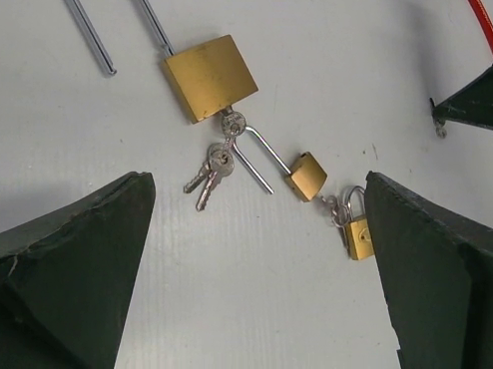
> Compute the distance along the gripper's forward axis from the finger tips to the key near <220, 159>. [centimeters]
approx. 7.3 centimeters
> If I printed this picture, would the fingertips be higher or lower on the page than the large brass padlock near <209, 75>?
lower
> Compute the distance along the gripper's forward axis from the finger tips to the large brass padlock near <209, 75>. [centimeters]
approx. 11.0 centimeters
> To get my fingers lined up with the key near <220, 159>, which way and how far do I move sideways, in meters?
0.026 meters to the left
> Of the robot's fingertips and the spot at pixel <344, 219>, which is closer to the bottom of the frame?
the spot at pixel <344, 219>
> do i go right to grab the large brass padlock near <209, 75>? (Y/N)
N
